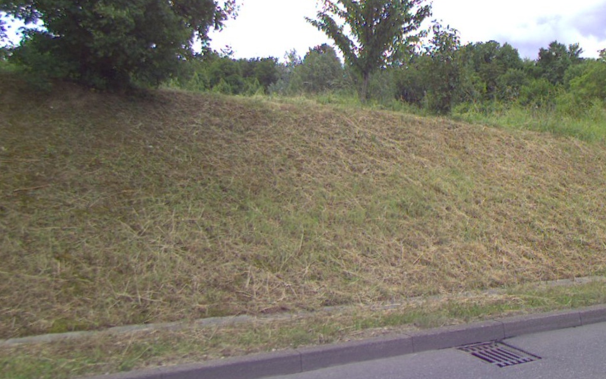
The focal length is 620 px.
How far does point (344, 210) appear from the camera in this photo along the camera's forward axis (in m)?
7.95

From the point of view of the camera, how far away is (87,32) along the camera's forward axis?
827cm

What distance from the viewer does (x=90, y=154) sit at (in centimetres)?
764

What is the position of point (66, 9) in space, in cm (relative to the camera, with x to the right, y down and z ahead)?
(-321, -237, 874)

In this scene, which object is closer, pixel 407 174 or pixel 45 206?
pixel 45 206

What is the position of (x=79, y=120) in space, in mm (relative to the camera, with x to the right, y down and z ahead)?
(-2829, -859, 8196)

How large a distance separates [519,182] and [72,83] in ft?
23.0

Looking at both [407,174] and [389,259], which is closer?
[389,259]

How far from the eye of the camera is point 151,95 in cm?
919

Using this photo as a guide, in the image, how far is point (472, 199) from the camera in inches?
359

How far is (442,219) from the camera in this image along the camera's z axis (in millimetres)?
8391

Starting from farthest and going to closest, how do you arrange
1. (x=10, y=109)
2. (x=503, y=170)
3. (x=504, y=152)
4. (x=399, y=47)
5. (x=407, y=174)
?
1. (x=399, y=47)
2. (x=504, y=152)
3. (x=503, y=170)
4. (x=407, y=174)
5. (x=10, y=109)

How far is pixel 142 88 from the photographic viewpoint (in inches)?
365

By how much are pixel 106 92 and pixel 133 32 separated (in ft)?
3.23

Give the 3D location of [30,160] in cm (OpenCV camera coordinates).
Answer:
(-302, -32, 725)

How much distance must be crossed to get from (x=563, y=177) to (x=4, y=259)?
8.94 metres

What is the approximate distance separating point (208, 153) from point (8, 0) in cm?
293

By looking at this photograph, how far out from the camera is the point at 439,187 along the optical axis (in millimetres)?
9198

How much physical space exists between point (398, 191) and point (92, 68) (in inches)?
177

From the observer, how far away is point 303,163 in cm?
881

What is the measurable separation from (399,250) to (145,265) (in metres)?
2.97

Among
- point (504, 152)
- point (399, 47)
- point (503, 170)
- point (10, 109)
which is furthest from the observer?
point (399, 47)
